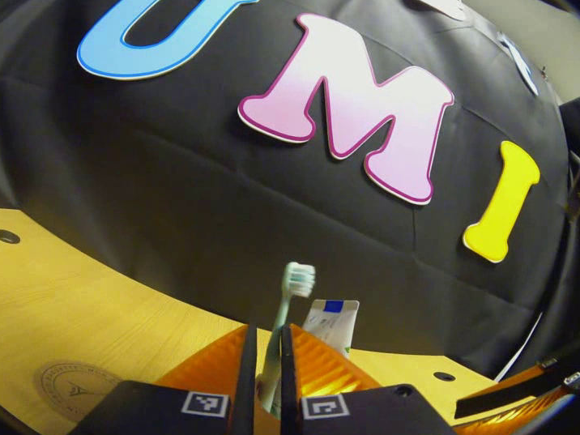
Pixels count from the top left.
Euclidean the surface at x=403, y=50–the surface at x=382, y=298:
55 cm
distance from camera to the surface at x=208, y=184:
36 cm
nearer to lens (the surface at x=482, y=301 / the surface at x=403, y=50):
The surface at x=403, y=50
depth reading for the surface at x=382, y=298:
43 cm
